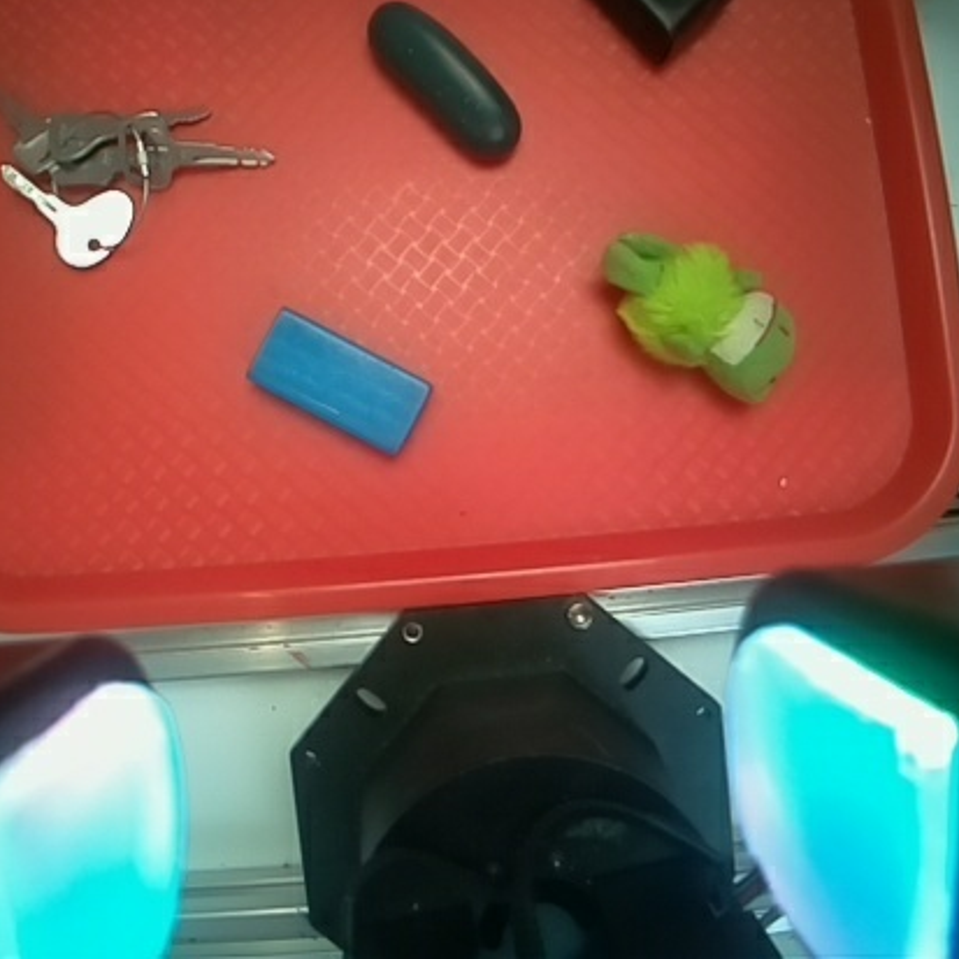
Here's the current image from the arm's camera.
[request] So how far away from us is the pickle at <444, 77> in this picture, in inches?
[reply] The pickle at <444, 77> sits about 11.4 inches away.
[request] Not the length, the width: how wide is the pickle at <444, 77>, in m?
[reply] I'd estimate 0.028 metres.
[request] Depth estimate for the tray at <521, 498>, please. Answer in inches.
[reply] 11.6 inches or so.
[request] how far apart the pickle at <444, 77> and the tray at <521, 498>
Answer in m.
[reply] Around 0.163 metres, point to point.
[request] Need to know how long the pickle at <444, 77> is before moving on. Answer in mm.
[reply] close to 76 millimetres
